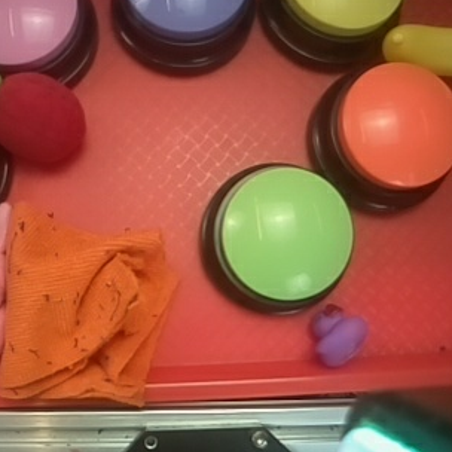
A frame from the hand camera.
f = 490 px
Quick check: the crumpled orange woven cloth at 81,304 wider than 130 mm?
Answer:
No.
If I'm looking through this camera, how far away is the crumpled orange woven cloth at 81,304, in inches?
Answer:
10.1 in.
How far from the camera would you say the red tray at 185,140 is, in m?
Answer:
0.295 m.
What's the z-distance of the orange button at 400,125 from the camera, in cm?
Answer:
27.0 cm.
